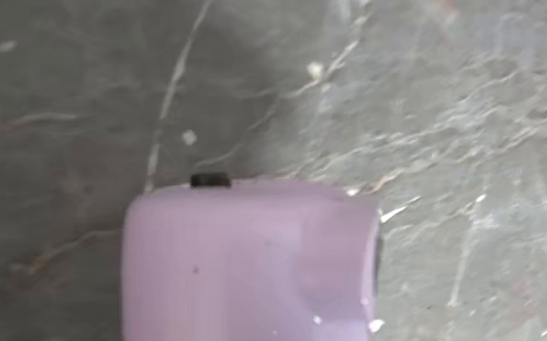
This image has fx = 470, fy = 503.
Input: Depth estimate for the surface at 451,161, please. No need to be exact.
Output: The surface at 451,161 is at a depth of 0.11 metres.
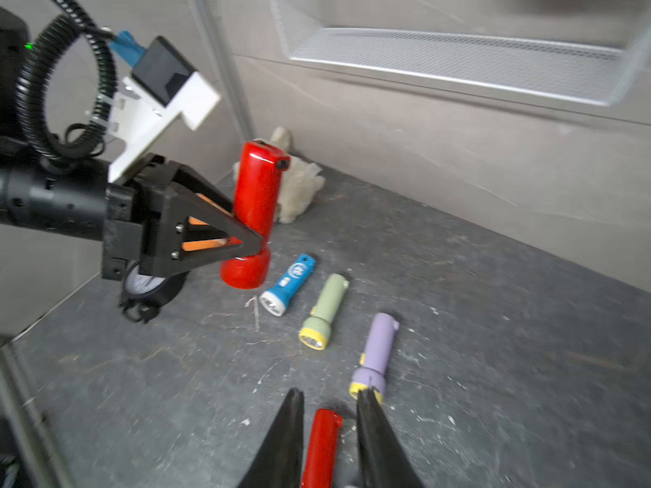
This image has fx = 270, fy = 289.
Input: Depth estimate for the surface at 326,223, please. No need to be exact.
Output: The surface at 326,223 is at a depth of 0.61 metres.
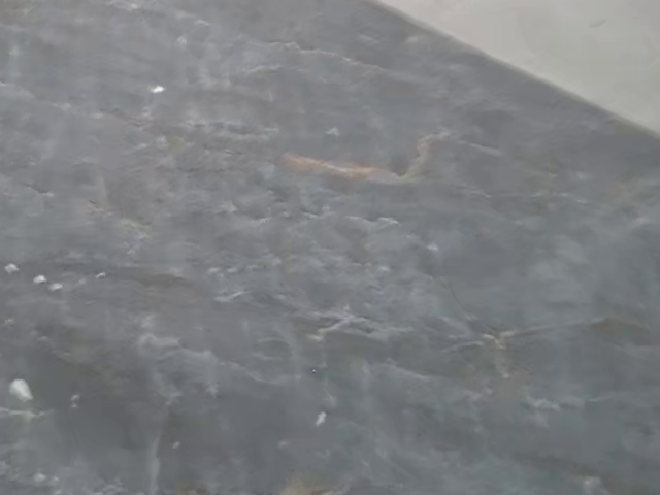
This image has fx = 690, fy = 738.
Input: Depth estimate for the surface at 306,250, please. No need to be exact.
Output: The surface at 306,250 is at a depth of 0.37 metres.
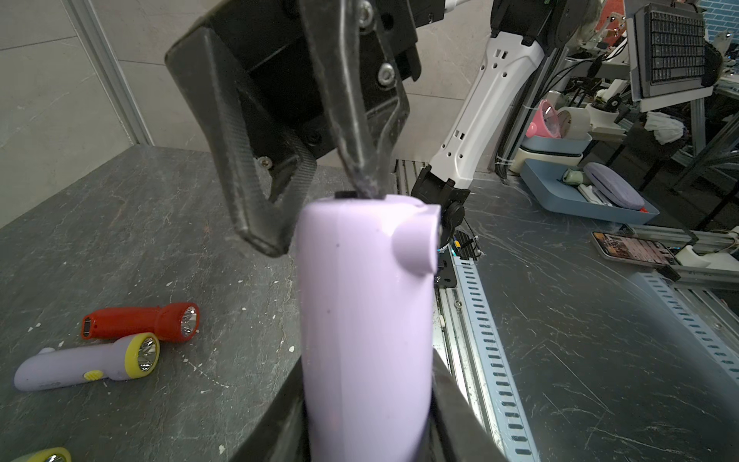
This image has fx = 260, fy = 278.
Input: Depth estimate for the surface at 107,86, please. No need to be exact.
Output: The surface at 107,86 is at a depth of 0.62 metres.
